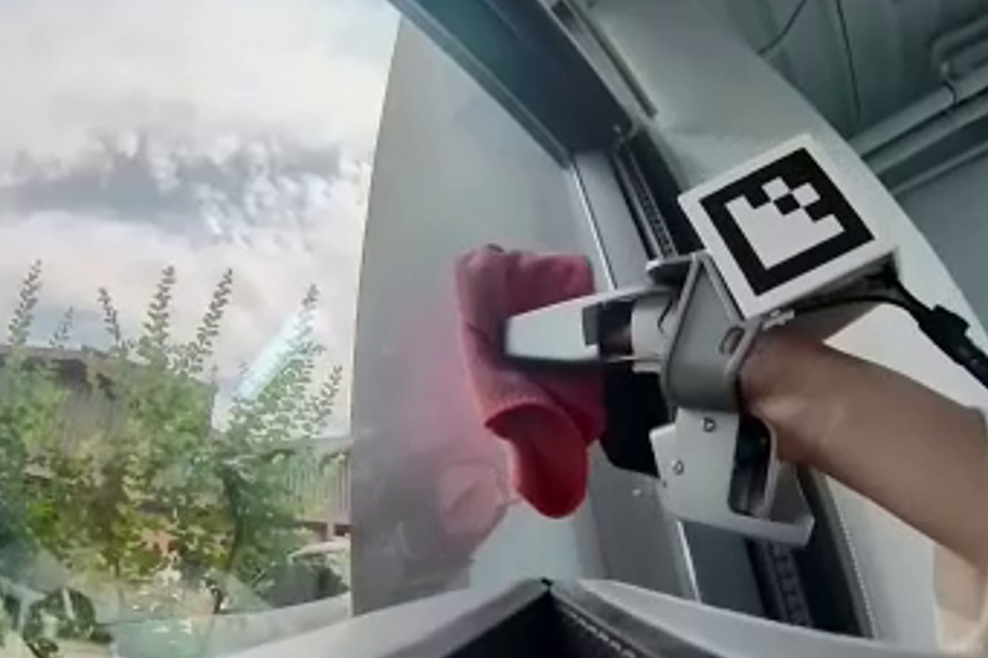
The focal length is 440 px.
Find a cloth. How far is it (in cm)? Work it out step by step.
Pixel: (549, 413)
Edges: (470, 387), (597, 376)
Apparent size = √((597 − 470)² + (387 − 376)²) = 127 px
True size ≈ 6.6 cm
Depth = focal length × true size / apparent size = 440 × 6.6 / 127 = 22.9 cm
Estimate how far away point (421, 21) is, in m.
0.459
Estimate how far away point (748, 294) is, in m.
0.149
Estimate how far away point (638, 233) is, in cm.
53.1
